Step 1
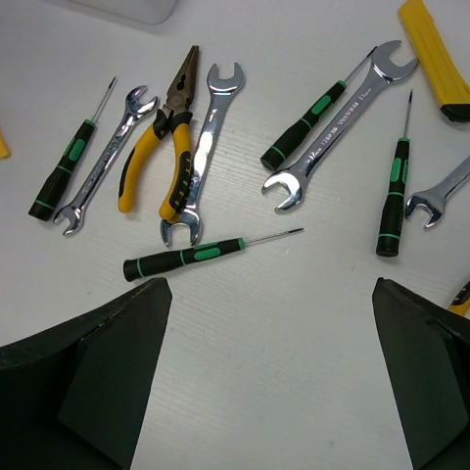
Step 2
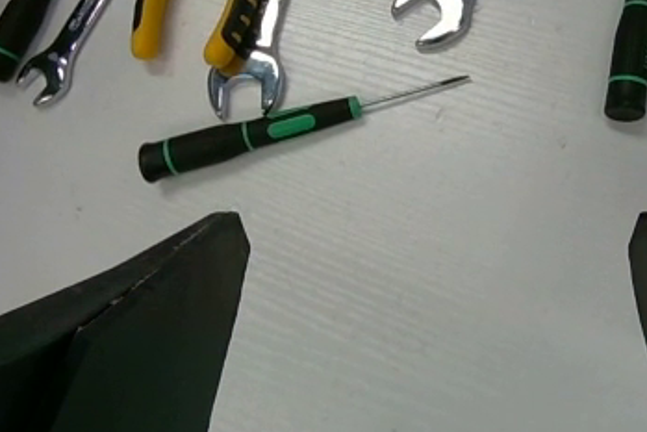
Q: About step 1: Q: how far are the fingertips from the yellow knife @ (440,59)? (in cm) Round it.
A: 27 centimeters
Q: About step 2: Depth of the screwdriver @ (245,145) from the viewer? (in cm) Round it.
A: 31 centimeters
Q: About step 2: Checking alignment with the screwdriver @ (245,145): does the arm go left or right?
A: left
